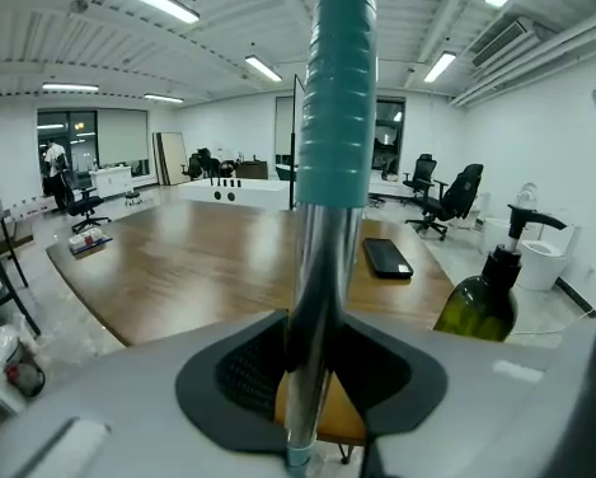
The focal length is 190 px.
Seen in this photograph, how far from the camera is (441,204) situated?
208.3 cm

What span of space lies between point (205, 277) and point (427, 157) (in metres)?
4.896

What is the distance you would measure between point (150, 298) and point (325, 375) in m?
0.285

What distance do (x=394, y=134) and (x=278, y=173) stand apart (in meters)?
3.113

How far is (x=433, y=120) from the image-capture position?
3.441 metres

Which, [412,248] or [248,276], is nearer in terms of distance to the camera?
[248,276]

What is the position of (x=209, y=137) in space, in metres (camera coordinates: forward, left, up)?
(5.152, 2.797, 3.074)

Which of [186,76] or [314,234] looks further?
[186,76]

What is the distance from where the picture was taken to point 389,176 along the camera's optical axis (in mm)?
4453

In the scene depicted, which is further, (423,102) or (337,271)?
(423,102)

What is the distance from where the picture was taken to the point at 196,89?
4100 millimetres

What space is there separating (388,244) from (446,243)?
260.1cm

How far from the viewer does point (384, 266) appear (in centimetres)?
35.5

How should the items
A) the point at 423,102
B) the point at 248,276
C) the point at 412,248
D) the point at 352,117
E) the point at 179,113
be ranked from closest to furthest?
the point at 352,117, the point at 248,276, the point at 412,248, the point at 423,102, the point at 179,113

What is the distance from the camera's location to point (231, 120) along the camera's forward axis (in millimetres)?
4757

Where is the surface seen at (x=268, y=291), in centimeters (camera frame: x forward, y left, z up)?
(29.0, 4.5, -8.1)

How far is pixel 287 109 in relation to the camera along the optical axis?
4328 mm

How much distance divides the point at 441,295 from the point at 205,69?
16.791 ft

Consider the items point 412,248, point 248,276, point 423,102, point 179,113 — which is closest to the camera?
point 248,276

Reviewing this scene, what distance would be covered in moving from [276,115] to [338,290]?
18.150 ft

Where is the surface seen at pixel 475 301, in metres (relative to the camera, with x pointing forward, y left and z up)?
(0.107, -0.129, -0.050)

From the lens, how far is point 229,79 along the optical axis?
11.984ft

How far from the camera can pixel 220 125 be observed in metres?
4.911
